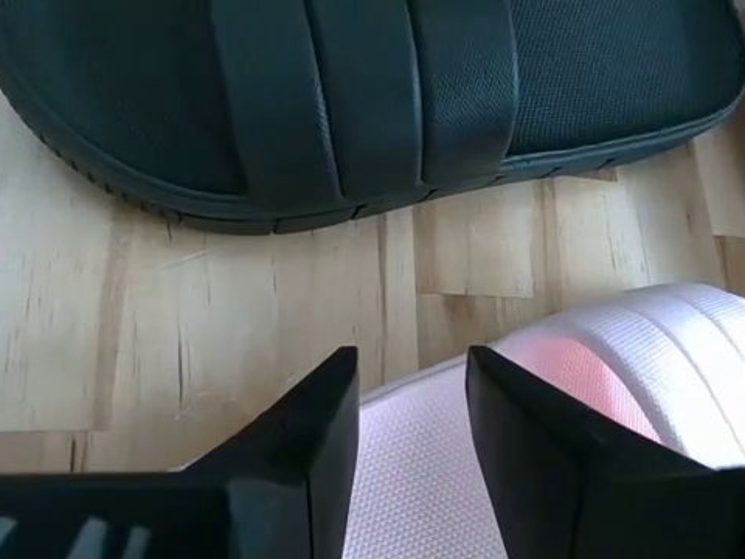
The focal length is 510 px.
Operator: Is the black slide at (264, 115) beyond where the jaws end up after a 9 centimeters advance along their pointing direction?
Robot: nope
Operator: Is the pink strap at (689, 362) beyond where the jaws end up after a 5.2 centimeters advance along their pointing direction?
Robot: nope
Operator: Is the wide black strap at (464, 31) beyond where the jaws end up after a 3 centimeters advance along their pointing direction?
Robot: yep
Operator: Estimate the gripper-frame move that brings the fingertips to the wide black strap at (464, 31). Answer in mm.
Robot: right: 13 millimeters, then up: 71 millimeters, then forward: 50 millimeters
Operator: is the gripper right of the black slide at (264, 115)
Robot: yep
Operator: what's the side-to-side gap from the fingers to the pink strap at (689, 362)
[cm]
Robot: right: 7.3 centimeters
